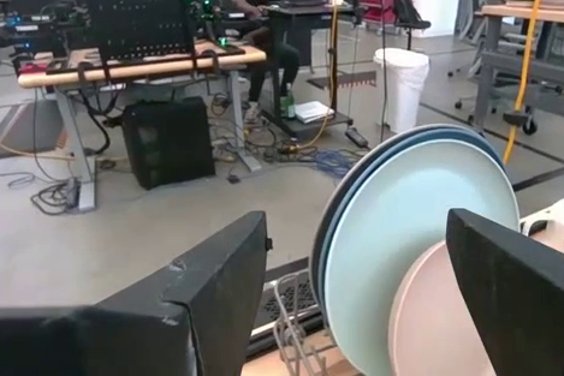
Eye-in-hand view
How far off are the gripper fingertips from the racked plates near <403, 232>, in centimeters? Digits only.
30.5
